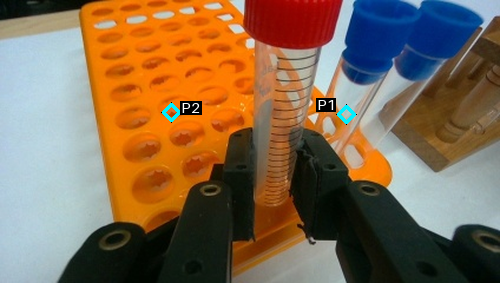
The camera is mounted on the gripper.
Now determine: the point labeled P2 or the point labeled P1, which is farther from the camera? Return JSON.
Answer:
{"estimate": "point labeled P2"}
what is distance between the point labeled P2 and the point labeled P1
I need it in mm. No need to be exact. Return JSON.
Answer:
{"estimate_mm": 96}
